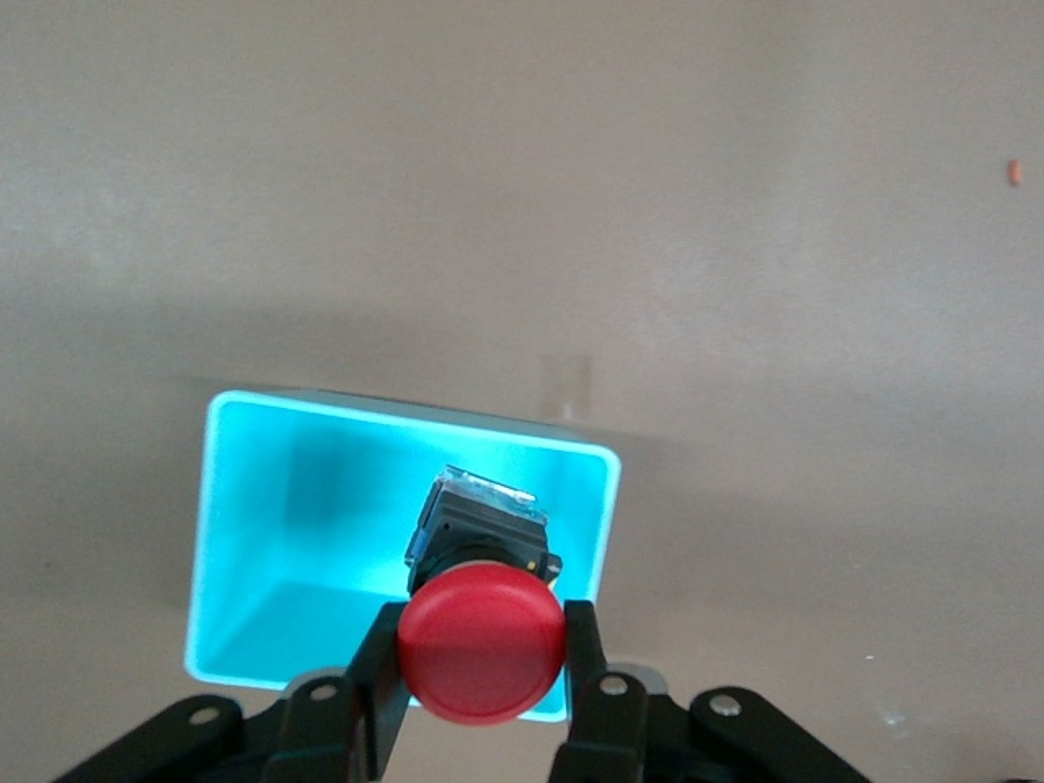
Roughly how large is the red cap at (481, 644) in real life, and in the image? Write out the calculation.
Real size ≈ 3.6 cm
Opposite edges: (398, 644), (563, 644)
Apparent size = 563 - 398 = 165 px
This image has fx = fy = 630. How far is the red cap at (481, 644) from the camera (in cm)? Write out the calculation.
Distance from the camera = focal length · real size / apparent size = 630 · 3.6 / 165 = 13.7 cm
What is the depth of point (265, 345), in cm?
27.7
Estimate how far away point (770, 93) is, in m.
0.273
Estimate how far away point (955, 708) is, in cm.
32.2
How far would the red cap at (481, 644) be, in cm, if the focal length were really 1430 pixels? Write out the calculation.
Distance from the camera = focal length · real size / apparent size = 1430 · 3.6 / 165 = 31.2 cm
